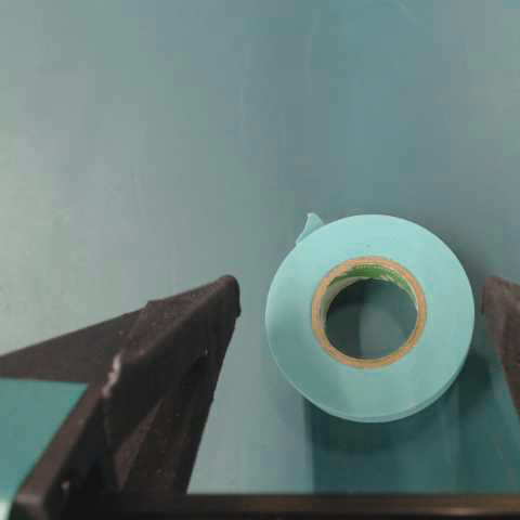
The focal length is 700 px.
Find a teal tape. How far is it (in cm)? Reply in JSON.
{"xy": [376, 246], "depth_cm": 18.4}
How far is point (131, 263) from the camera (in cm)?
20.5
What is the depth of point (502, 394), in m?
0.180
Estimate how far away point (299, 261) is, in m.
0.185
